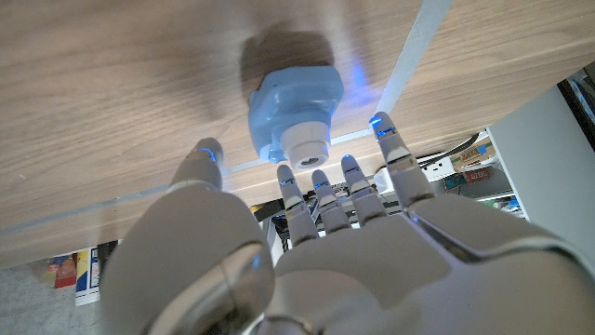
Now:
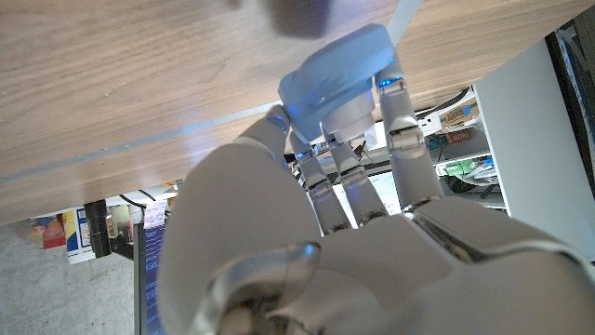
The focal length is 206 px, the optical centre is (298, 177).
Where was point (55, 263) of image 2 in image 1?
[62, 304]
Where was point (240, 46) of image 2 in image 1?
[242, 111]
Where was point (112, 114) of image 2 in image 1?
[124, 169]
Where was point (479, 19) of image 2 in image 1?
[478, 76]
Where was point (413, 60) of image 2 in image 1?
[416, 113]
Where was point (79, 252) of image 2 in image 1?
[86, 293]
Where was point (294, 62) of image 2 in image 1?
hidden
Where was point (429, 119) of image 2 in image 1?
[440, 164]
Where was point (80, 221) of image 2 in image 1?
[93, 260]
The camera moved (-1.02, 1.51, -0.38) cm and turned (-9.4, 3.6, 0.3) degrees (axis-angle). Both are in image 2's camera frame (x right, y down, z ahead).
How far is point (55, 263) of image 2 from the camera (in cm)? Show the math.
In image 1: (62, 304)
Lens distortion: small, but non-square pixels can throw off triangulation
Depth by eye ~ 90.5 cm
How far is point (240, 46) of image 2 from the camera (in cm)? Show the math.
In image 1: (242, 111)
Lens distortion: small, but non-square pixels can throw off triangulation
Depth by eye ~ 14.7 cm
